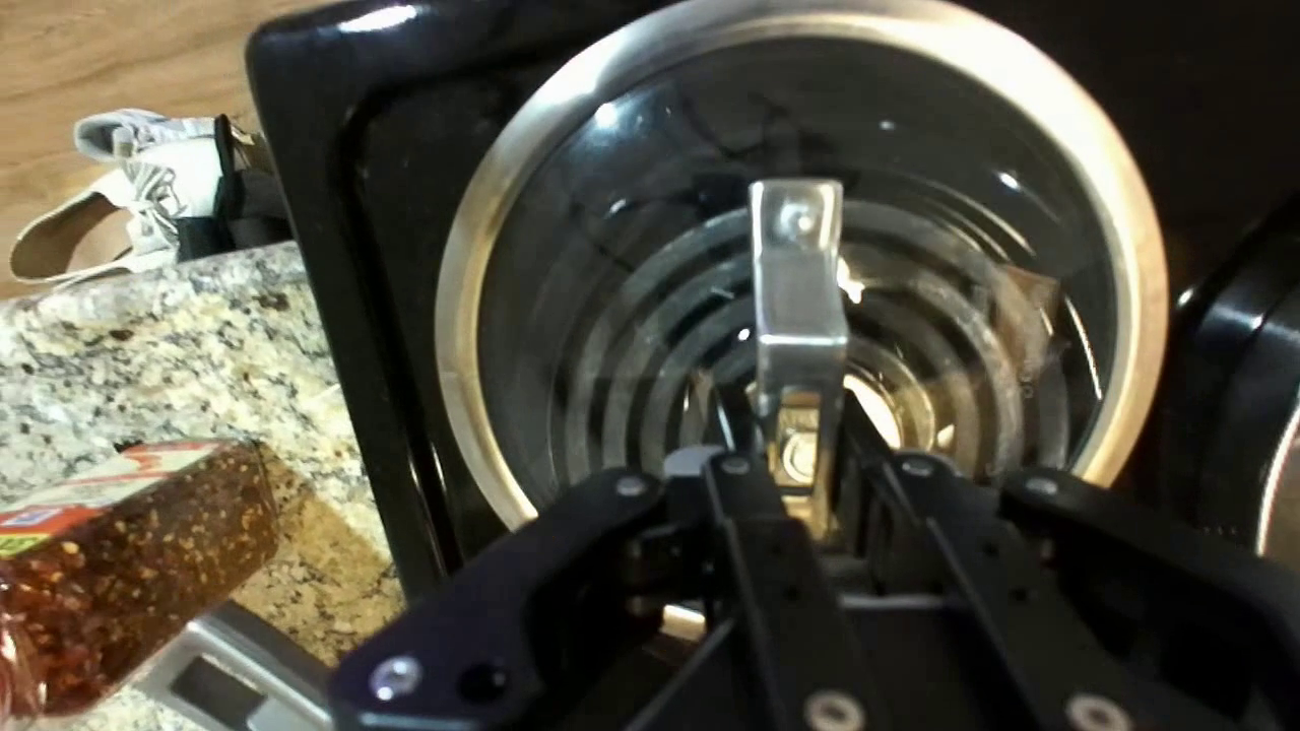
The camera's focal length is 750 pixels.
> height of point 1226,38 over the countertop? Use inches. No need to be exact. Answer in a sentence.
Its height is 2 inches.
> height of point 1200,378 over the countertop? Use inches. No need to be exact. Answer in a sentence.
It's 2 inches up.
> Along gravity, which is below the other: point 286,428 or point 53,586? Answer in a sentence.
It's point 286,428.
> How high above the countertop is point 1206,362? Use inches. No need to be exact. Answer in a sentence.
It's 2 inches up.
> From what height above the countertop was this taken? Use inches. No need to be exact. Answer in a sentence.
It's 11 inches up.
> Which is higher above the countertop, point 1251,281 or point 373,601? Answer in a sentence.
Point 1251,281 is higher.
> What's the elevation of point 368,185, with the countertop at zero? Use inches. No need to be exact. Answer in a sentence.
It's 2 inches up.
